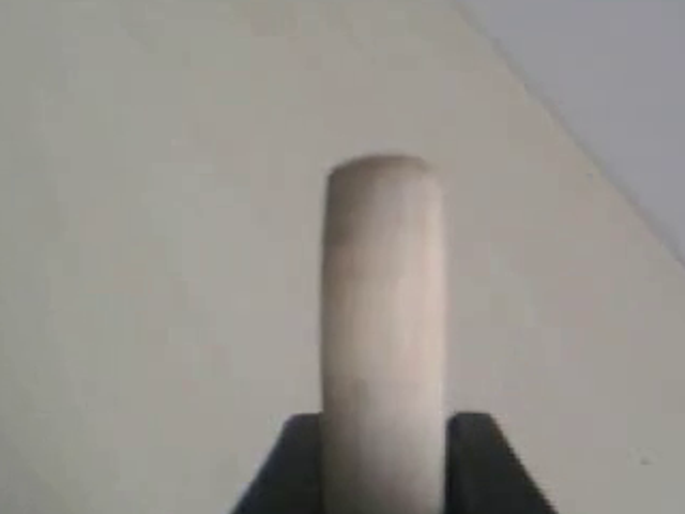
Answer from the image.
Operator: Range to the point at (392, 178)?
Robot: 9.1 cm
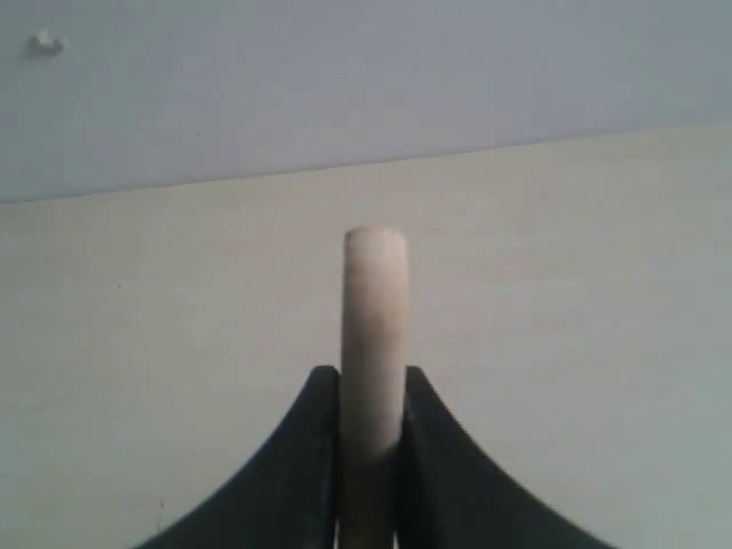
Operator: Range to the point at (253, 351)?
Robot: 33.3 cm
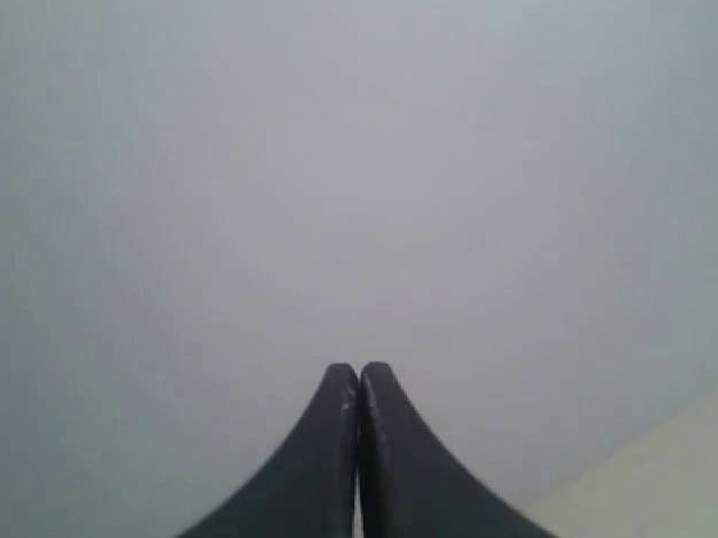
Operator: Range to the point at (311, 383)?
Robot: 70.9 cm
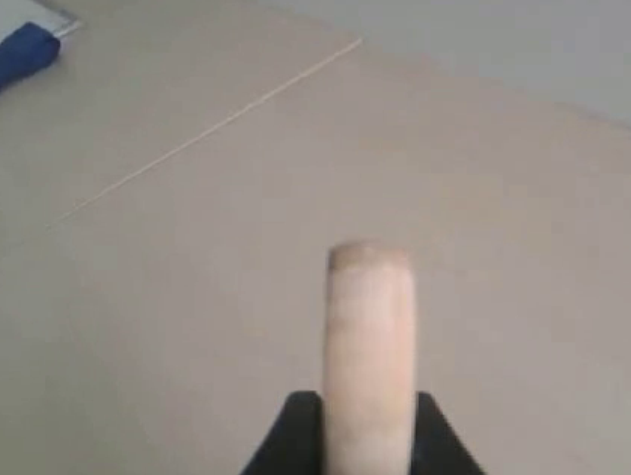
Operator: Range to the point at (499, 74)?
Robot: 68.1 cm
